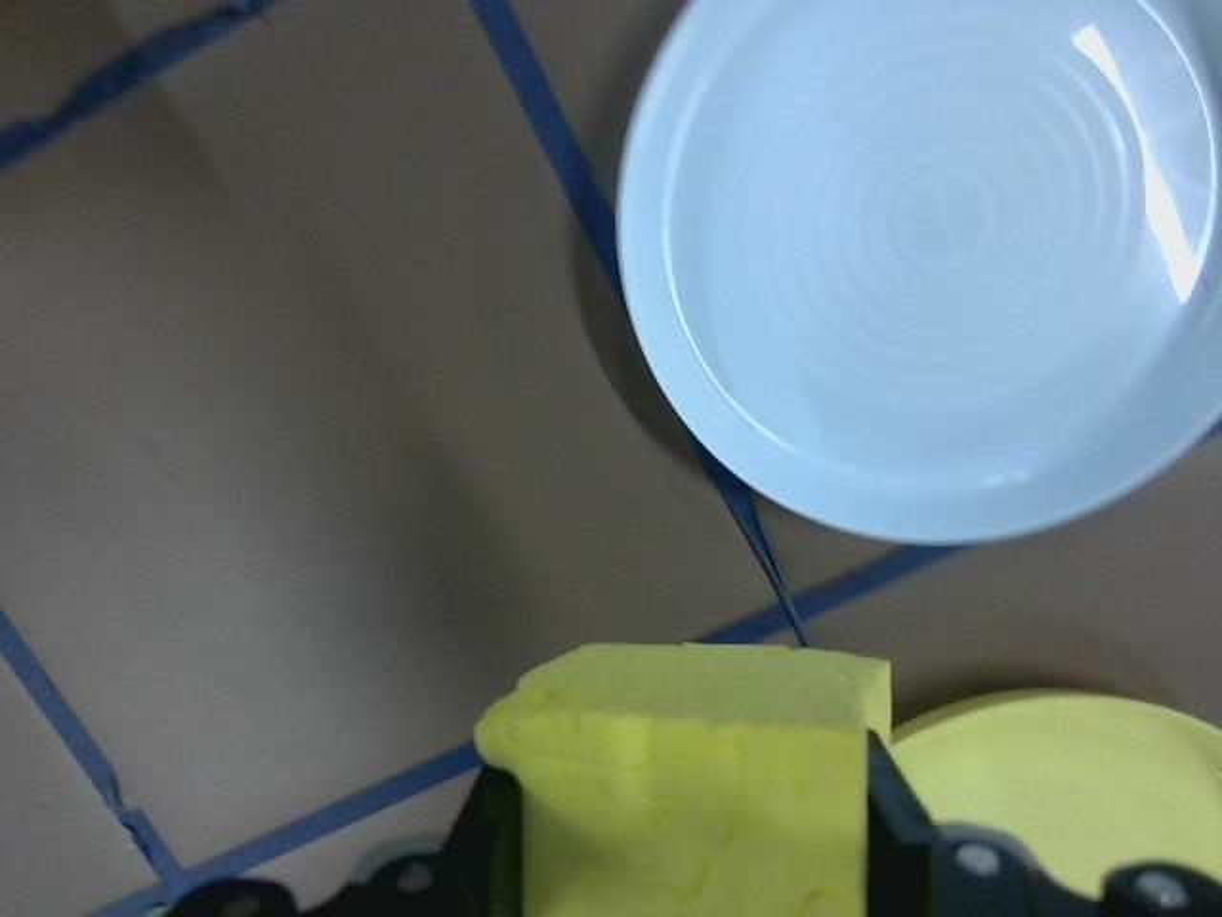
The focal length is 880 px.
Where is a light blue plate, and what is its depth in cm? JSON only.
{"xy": [919, 237], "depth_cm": 24.7}
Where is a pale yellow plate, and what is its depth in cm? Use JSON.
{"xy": [1104, 784], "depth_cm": 28.9}
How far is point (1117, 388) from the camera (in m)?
0.256
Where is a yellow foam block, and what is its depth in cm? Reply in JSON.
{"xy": [690, 774], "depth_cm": 12.3}
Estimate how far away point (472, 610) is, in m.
0.286
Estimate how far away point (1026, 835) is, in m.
0.295
